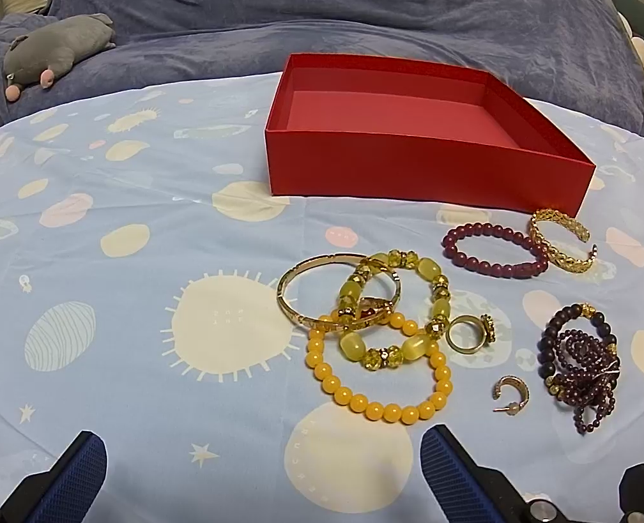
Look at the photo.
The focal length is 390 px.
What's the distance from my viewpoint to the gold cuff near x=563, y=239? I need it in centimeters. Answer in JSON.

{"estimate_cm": 25.0}

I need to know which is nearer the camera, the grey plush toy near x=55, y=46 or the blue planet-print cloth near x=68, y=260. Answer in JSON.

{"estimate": "blue planet-print cloth"}

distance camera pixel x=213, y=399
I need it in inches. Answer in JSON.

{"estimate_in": 6.0}

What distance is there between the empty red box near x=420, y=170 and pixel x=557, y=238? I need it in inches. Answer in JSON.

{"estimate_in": 4.4}

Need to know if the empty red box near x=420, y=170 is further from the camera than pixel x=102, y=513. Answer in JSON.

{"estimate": true}

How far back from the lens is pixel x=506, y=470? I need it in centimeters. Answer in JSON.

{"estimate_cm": 13.2}

